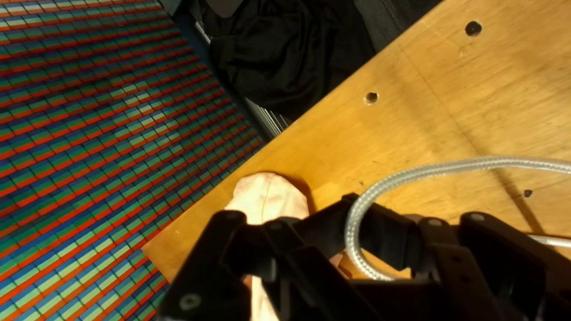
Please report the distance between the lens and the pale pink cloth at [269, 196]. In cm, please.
About 34.0 cm from the camera.
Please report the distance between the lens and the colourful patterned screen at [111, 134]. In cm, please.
About 96.5 cm from the camera.
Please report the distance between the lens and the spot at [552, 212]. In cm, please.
About 23.0 cm from the camera.
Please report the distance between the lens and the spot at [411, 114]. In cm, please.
About 25.1 cm from the camera.
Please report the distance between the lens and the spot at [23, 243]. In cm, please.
About 74.3 cm from the camera.
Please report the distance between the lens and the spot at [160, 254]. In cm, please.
About 60.8 cm from the camera.
